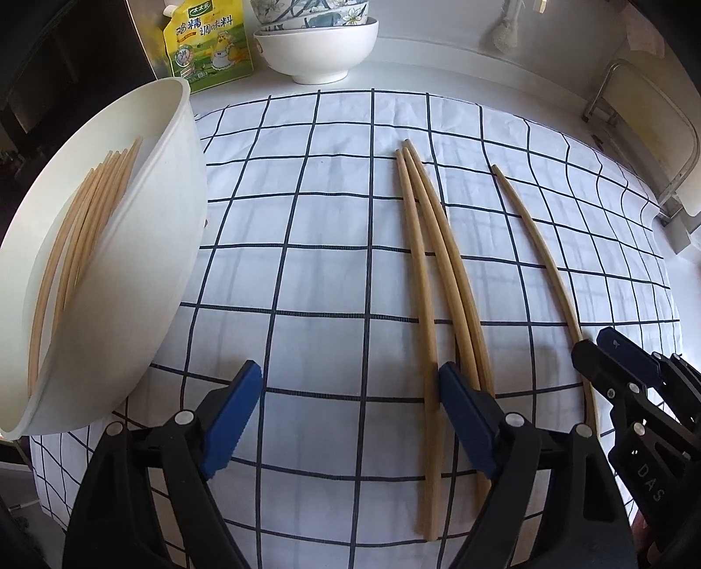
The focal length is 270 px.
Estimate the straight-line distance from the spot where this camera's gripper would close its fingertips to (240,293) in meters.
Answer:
0.07

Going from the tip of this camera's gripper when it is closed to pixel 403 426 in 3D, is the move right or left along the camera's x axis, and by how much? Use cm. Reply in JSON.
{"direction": "right", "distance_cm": 2.5}

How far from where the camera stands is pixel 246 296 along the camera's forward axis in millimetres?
136

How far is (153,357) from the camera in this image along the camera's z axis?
0.11m

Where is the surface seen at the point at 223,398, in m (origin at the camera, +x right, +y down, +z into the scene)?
(-0.045, 0.037, 0.083)

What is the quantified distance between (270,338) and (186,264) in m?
0.06

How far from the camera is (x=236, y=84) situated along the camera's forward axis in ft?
0.83

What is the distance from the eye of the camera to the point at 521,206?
157 millimetres

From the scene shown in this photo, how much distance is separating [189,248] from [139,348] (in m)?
0.06

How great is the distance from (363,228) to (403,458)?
123 mm

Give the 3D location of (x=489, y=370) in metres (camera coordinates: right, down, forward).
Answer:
(0.069, 0.038, 0.116)

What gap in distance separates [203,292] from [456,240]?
15.0 cm

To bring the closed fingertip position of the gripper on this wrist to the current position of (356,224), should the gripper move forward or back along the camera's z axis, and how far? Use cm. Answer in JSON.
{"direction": "forward", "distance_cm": 2.1}

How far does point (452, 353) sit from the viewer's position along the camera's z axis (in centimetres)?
12.2

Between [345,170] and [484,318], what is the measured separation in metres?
0.13

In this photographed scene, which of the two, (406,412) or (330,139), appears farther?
(330,139)

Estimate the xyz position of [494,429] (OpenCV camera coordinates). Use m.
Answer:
(0.045, 0.043, 0.068)

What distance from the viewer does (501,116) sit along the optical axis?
0.550ft

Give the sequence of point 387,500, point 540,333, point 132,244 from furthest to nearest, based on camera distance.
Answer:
point 540,333 > point 387,500 > point 132,244

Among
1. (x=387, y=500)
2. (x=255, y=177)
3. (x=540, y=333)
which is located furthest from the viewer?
(x=255, y=177)

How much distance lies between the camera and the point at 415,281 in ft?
0.45

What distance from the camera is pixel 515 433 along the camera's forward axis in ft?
0.21

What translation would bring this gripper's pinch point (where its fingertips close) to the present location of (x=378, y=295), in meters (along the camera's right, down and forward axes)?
(0.015, -0.034, 0.004)

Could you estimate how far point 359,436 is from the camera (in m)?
0.11

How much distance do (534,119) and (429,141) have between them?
0.659 ft

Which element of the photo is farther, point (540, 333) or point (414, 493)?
point (540, 333)

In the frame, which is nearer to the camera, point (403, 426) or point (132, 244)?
point (132, 244)
